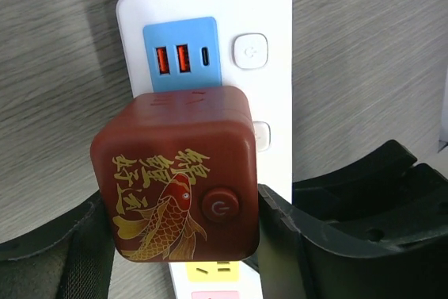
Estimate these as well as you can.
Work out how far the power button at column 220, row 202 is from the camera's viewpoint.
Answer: roughly 10 centimetres
